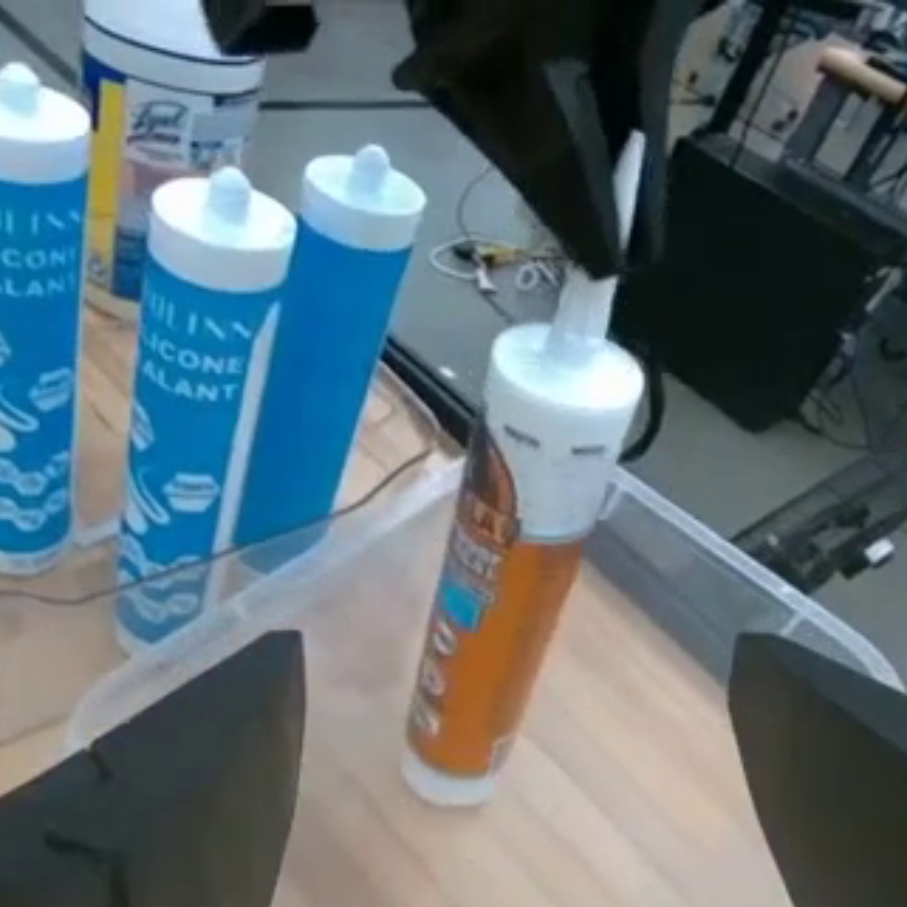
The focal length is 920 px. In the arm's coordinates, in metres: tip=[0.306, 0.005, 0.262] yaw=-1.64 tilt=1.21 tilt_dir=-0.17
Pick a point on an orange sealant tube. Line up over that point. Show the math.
Orange sealant tube: pixel (498, 577)
Where the gripper would land: below the image
Error right in the image ≈ 0.046 m
Error up in the image ≈ 0.149 m
Image right, in the arm's axes = (cos(yaw), sin(yaw)) = (cos(-1.64), sin(-1.64)) = (-0.069, -0.998)
Image up, in the arm's axes = (-sin(yaw), cos(yaw)) = (0.998, -0.069)
Move = error right * image right + error up * image up = 0.046 * (-0.069, -0.998) + 0.149 * (0.998, -0.069) = (0.146, -0.056) m
New position = tip + move = (0.306, 0.005) + (0.146, -0.056) = (0.452, -0.051) m
Length of the move = sqrt(0.146^2 + (-0.056)^2) = 0.156 m
Lined up before the move (within 0.02 m)? 0.156 >= 0.02, so no
